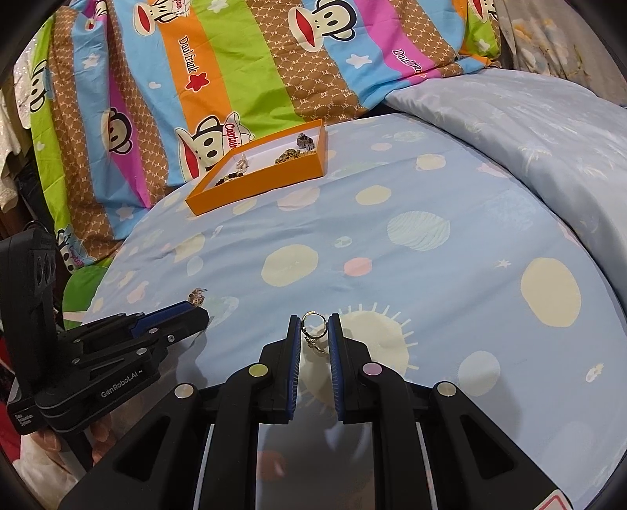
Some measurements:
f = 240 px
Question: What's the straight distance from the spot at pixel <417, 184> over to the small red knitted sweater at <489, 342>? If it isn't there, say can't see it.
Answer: can't see it

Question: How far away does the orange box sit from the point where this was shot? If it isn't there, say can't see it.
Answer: Approx. 29 cm

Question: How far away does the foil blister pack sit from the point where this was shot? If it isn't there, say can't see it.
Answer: can't see it

